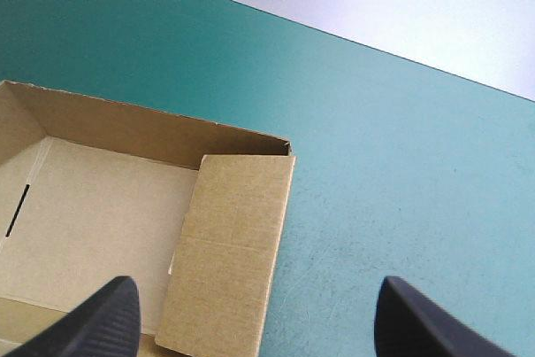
<question>Tell me which way, left or right, the TCP should go for the box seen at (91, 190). Tell me briefly.</question>
<answer>My answer: left.</answer>
<question>Forward distance along the gripper's axis, fingertips to the box? Tell me briefly.</question>
<answer>345 mm along the approach axis.</answer>
